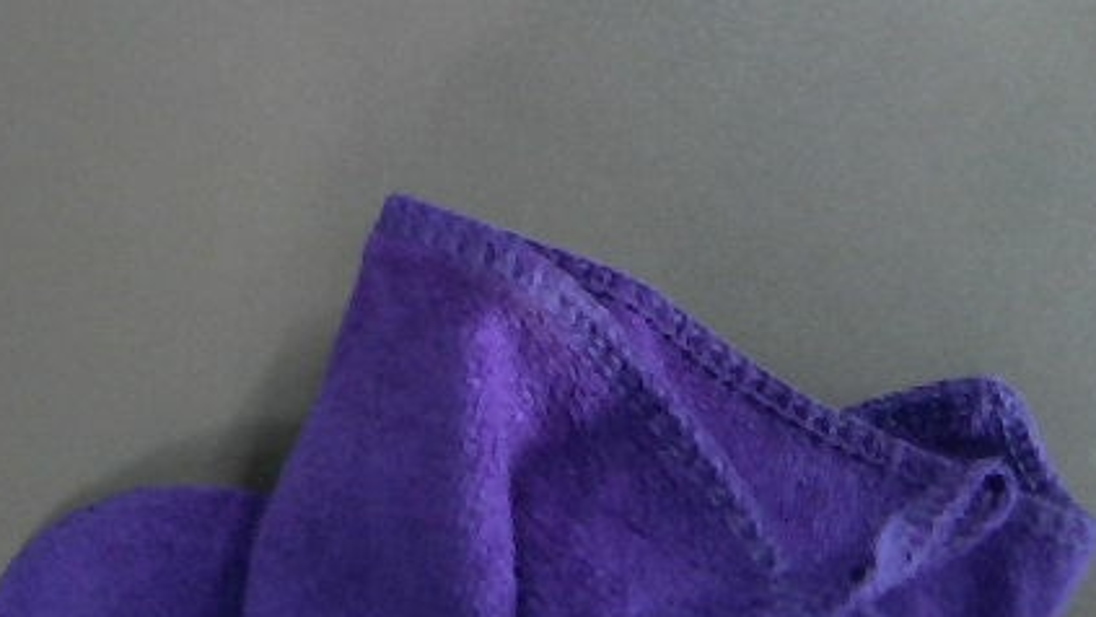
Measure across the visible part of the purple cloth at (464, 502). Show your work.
Physical span ≈ 16.4 cm
Edges: (102, 502), (1073, 502)
Apparent span = 1073 - 102 = 971 px
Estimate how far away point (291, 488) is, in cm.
18.8
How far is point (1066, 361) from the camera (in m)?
0.215
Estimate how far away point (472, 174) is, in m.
0.216
